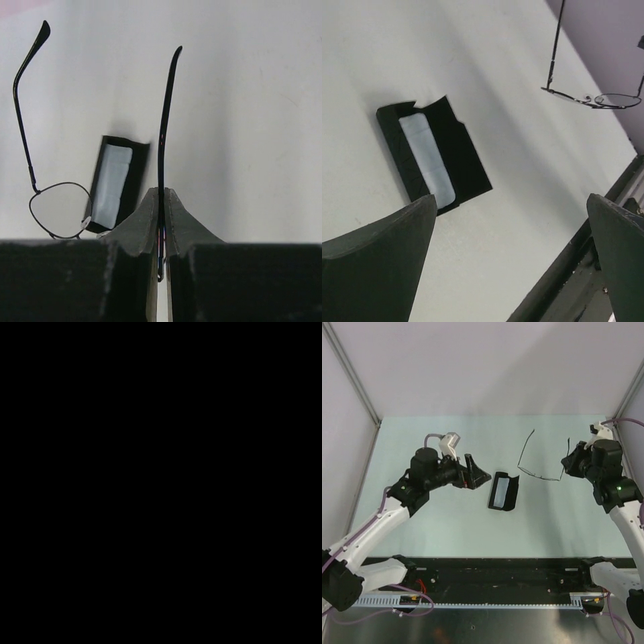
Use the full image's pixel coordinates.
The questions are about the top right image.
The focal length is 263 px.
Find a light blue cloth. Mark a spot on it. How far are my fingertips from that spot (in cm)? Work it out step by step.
Where the fingertips would meet: at (509, 194), depth ≈ 14.9 cm
Light blue cloth: at (427, 161), depth ≈ 37.4 cm
Forward = object depth - fingertip depth = 37.4 - 14.9 = 22.5 cm
Right of the fingertips ≈ -12.1 cm
Down from the fingertips ≈ -2.0 cm
Straight-line distance = √(forward² + right² + down²) = √(22.5² + (-12.1)² + (-2.0)²) = 25.6 cm
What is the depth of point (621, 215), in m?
0.11
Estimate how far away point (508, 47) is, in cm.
55.1
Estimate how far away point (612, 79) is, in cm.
73.5
